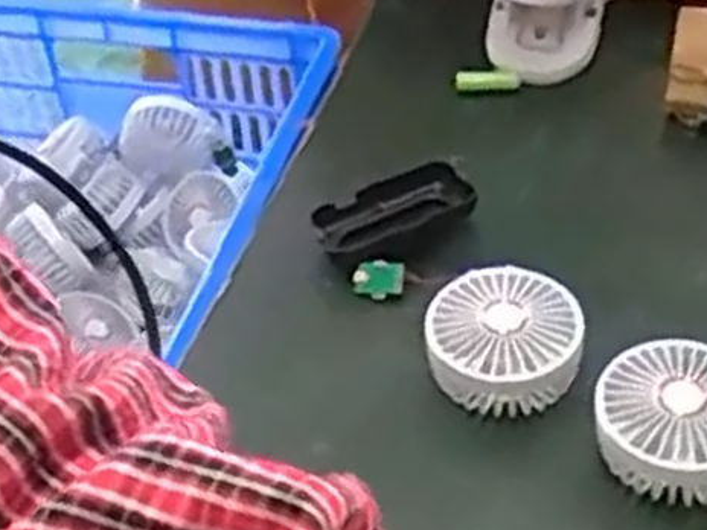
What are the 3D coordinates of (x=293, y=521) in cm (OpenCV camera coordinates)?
(-1.3, 5.4, 25.1)

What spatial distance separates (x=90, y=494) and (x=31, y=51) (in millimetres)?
919

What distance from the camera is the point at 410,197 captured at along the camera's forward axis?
0.779m

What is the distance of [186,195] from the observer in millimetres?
1094

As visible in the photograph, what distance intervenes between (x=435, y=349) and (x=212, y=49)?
51.7 cm

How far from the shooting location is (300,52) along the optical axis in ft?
3.419

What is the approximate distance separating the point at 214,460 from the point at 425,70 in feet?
3.117

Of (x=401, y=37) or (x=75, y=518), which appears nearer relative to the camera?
(x=75, y=518)

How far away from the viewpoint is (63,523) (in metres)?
0.257

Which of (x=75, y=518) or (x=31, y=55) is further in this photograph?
(x=31, y=55)

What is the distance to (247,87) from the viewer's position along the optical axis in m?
1.085

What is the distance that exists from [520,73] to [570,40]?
0.050 metres

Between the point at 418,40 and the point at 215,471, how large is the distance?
953 mm

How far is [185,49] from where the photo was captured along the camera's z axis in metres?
1.086

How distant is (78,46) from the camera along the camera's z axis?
110.5 centimetres

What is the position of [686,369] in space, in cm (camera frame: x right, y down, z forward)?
(17.8, 5.6, 62.0)

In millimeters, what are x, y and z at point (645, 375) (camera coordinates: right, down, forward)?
(155, 58, 617)

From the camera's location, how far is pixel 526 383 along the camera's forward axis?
656 mm

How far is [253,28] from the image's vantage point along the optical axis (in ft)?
3.475

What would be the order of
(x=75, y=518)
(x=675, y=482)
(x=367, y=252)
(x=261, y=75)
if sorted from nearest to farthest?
(x=75, y=518)
(x=675, y=482)
(x=367, y=252)
(x=261, y=75)

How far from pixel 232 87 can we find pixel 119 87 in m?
0.109

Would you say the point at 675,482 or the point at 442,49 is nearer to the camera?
the point at 675,482

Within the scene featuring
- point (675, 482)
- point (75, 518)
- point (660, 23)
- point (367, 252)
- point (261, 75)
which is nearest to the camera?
point (75, 518)
